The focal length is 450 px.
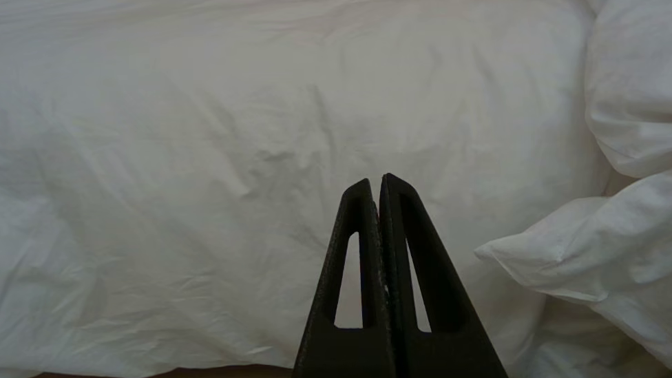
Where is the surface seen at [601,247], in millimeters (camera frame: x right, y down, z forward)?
(204, 45, 342)

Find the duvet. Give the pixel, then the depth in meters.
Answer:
[206,164], 0.467 meters

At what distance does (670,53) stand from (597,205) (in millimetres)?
145

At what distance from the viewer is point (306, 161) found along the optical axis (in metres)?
0.470

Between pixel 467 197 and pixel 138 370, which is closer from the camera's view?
pixel 467 197

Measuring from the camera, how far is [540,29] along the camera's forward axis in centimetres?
50.4

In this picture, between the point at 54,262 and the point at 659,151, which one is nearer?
the point at 659,151

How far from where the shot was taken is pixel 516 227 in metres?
0.469

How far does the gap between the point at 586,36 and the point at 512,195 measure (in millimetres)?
194

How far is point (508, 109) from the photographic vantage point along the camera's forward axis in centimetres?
46.7

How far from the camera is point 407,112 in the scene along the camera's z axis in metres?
0.473

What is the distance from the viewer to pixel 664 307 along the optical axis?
375 mm

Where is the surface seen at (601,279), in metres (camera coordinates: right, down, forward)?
(0.226, 0.078, 0.377)

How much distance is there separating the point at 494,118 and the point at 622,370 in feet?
1.123

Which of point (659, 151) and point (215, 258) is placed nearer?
point (659, 151)

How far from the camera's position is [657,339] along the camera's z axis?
0.388 m

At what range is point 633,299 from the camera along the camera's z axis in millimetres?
383

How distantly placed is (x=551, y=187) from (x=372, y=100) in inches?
8.07
